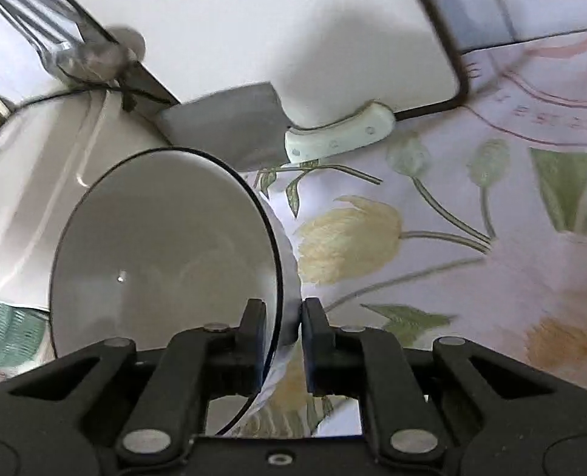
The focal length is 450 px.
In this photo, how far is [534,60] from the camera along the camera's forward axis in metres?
0.310

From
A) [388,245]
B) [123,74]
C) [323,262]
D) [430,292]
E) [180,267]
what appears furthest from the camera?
[123,74]

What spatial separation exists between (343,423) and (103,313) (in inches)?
7.47

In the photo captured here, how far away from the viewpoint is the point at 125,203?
0.566 feet

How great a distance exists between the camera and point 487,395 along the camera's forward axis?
0.069 m

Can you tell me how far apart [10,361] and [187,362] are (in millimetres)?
622

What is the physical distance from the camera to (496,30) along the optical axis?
330 millimetres

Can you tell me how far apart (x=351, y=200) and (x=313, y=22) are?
0.482ft

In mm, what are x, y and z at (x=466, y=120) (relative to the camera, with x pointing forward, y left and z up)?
(332, -138, 92)

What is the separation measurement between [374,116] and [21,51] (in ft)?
1.396

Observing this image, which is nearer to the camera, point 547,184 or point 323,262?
point 547,184

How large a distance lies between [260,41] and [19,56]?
34.0 centimetres

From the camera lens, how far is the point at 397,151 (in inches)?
14.23

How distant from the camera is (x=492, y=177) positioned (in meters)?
0.303

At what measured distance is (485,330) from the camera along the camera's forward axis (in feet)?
0.873

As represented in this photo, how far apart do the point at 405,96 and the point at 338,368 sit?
30.2 centimetres

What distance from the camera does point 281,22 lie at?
319 millimetres

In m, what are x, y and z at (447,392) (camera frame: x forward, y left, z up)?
(0.082, -0.030, -0.031)

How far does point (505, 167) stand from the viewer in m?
0.299

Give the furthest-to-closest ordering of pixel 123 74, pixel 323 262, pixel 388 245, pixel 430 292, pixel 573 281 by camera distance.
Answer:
pixel 123 74, pixel 323 262, pixel 388 245, pixel 430 292, pixel 573 281

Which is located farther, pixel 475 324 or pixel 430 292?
pixel 430 292

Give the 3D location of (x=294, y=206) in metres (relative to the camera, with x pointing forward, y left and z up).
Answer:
(0.407, -0.001, 0.028)

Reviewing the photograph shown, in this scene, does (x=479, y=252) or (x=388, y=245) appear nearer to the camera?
(x=479, y=252)
